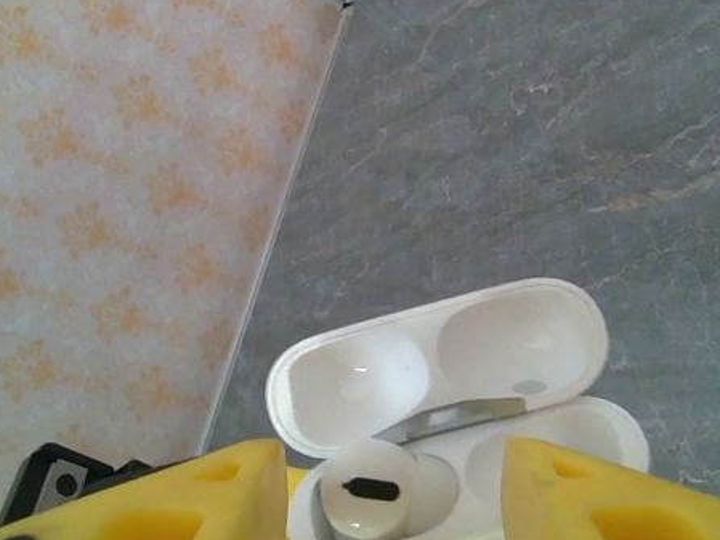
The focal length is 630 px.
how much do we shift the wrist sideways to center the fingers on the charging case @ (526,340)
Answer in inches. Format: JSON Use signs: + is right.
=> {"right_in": 0.9}
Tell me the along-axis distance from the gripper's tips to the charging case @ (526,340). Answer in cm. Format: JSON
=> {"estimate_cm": 2.5}
